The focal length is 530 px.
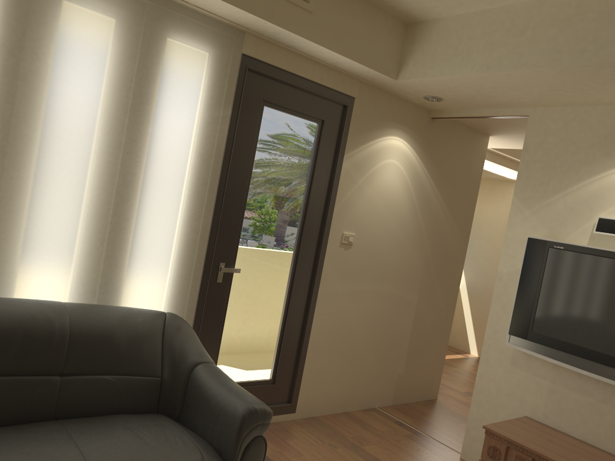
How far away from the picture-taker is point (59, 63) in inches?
104

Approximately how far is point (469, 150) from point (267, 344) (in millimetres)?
2624

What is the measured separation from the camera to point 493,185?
7.58m

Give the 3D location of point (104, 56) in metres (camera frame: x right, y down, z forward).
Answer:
(-1.06, -0.91, 2.78)

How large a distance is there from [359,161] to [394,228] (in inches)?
28.2

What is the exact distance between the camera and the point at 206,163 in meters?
3.24

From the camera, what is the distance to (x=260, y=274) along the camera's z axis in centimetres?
372

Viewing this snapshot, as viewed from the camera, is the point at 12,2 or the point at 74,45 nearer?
the point at 12,2

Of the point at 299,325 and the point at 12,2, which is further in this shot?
the point at 299,325

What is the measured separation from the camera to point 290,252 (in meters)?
3.85

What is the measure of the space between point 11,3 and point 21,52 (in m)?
0.22

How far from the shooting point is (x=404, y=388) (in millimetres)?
4858

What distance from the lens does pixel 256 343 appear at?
12.4 ft

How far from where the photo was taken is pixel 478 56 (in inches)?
129

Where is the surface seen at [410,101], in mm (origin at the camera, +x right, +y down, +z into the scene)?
(832, -1045, 4301)

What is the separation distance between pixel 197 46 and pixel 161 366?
1.81m

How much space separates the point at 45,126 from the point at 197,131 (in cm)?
83

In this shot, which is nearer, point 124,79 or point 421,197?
point 124,79

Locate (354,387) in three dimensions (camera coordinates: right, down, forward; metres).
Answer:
(0.39, 1.31, 4.43)

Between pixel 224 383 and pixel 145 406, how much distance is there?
43 centimetres

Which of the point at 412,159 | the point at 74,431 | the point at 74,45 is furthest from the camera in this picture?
the point at 412,159

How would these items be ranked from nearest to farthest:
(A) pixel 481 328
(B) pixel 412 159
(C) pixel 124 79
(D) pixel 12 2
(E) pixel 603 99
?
(D) pixel 12 2 < (C) pixel 124 79 < (E) pixel 603 99 < (B) pixel 412 159 < (A) pixel 481 328

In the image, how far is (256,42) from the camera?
3338mm
